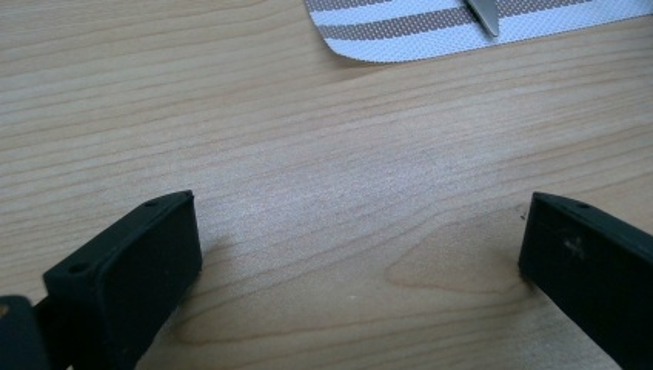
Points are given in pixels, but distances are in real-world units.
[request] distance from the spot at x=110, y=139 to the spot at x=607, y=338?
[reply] 14.7 cm
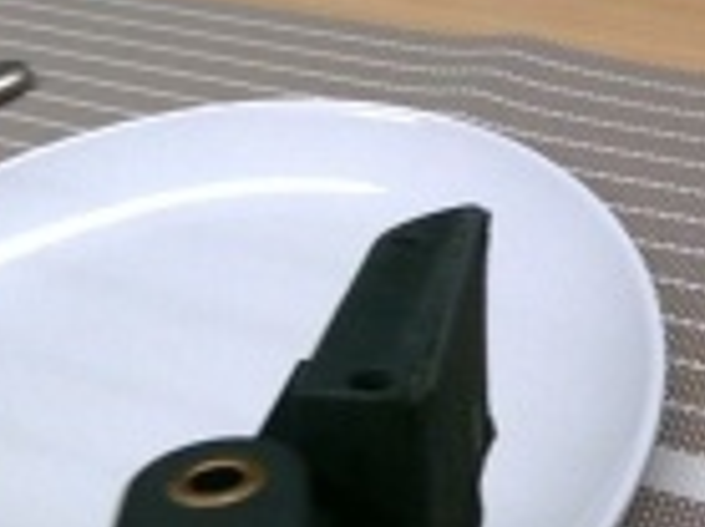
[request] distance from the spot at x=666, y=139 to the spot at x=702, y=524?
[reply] 13.8 cm
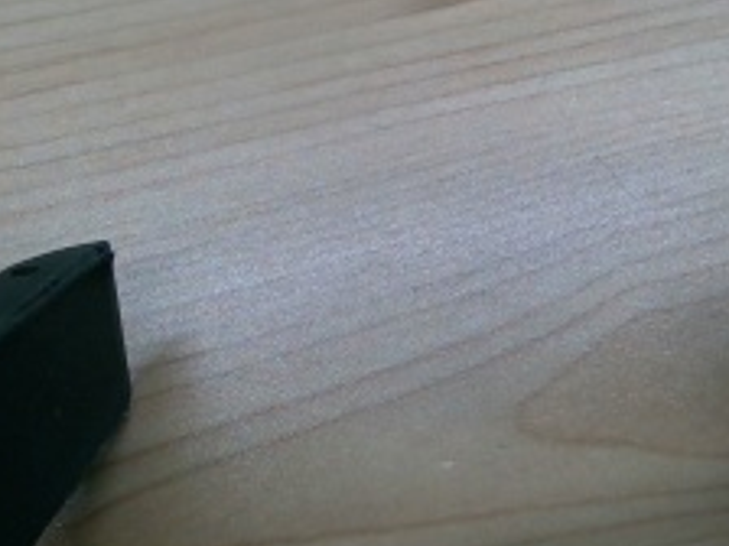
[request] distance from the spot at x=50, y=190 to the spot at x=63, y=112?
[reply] 1.5 cm
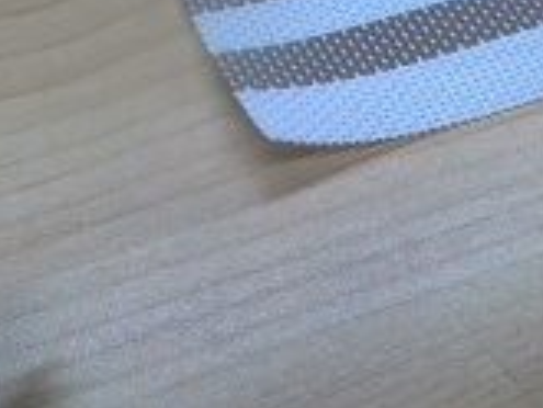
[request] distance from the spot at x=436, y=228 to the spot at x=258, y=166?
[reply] 3.0 cm
